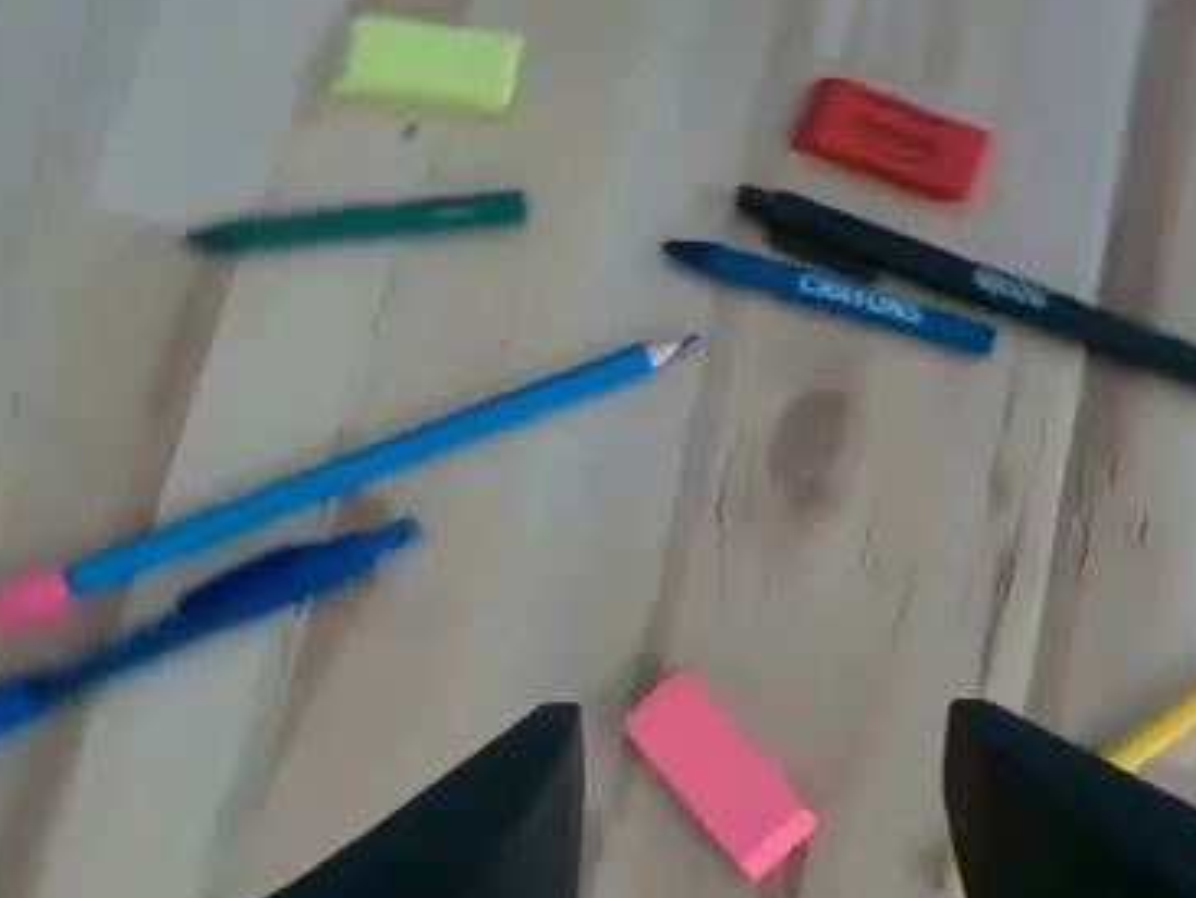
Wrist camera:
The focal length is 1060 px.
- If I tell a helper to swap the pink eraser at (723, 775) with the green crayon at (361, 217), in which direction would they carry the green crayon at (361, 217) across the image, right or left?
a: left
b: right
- b
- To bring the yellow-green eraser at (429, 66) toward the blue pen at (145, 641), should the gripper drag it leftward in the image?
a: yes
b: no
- a
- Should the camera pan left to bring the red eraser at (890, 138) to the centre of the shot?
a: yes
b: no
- b
